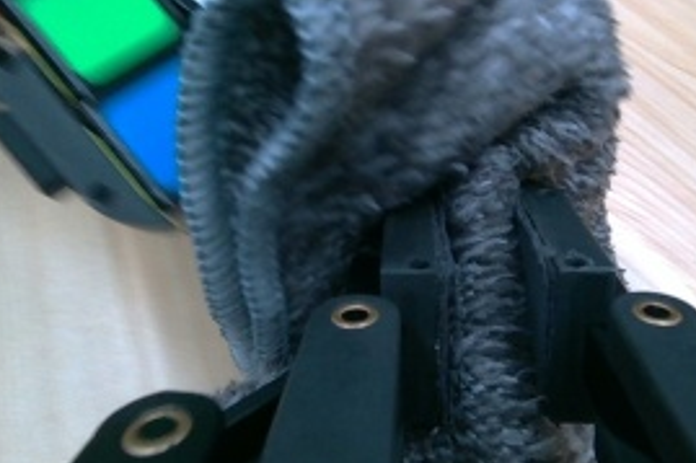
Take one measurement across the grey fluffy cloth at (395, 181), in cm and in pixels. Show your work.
Physical size ~ 6.8 cm
Edges: (183, 168), (604, 195)
Size in the image = sqrt((604 - 183)**2 + (195 - 168)**2) = 422 px
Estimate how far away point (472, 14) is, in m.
0.084
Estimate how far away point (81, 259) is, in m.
0.200
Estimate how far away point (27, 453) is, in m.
0.160
